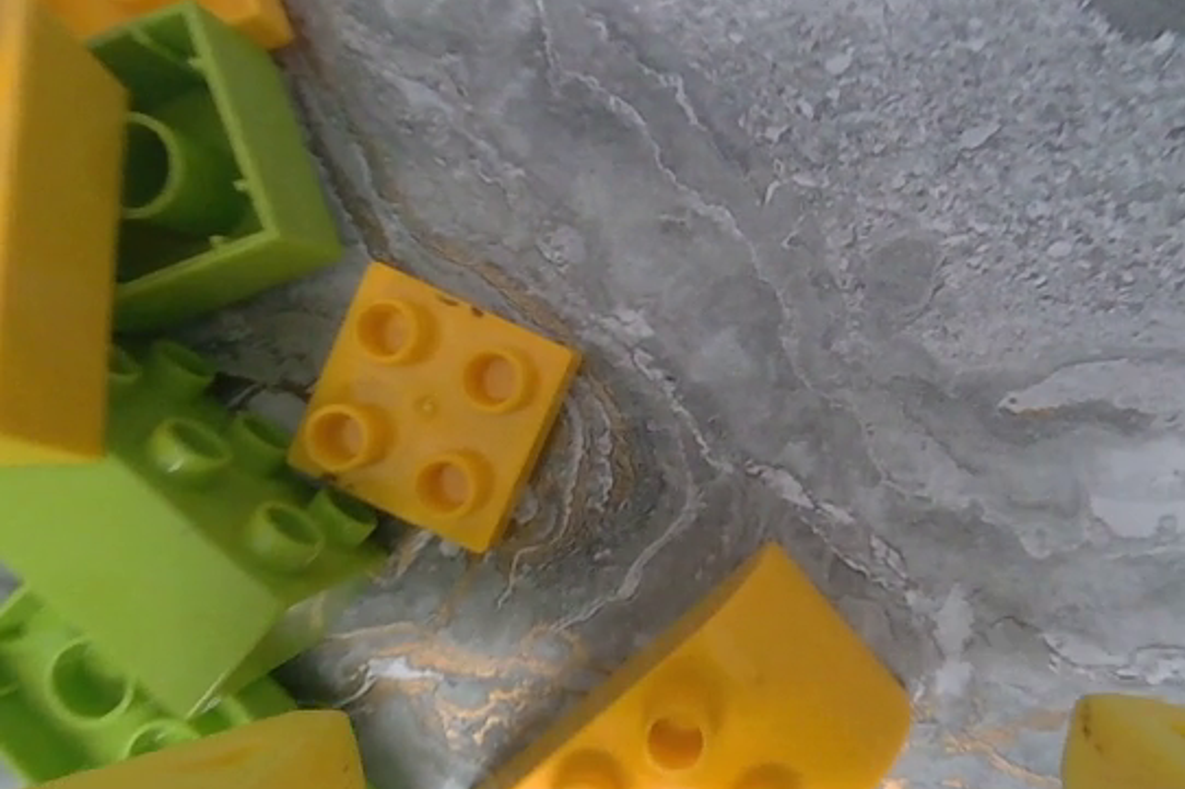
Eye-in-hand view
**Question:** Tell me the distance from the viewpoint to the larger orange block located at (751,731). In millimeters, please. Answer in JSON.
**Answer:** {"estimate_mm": 110}

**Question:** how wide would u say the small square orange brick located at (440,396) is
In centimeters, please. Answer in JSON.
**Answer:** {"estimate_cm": 3.2}

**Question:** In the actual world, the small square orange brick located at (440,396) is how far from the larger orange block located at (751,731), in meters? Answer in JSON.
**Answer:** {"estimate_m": 0.062}

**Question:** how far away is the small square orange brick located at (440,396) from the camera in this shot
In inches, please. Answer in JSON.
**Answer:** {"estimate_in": 4.7}

